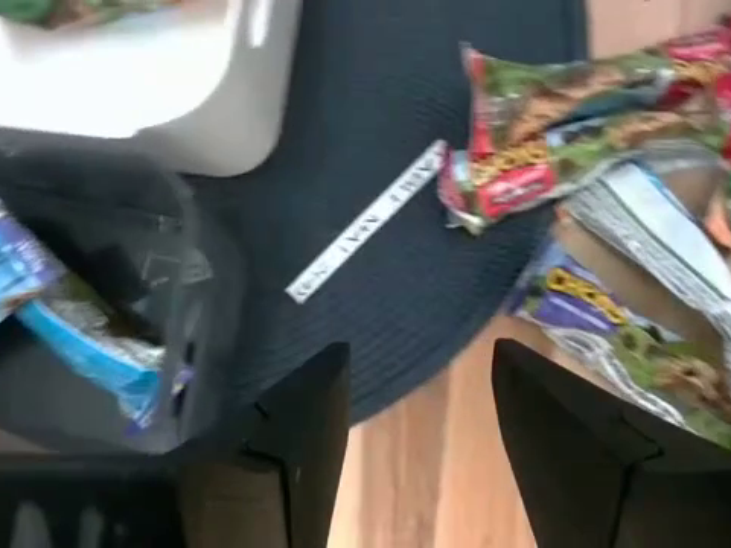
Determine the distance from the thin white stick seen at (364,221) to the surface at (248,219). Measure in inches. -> approx. 2.1 inches
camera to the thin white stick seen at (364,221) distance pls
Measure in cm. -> approx. 22.3 centimetres
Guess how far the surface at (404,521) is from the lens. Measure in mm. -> approx. 211 millimetres
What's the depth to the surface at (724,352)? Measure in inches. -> approx. 7.3 inches
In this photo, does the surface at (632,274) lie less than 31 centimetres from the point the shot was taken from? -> yes
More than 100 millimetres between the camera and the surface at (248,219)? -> yes
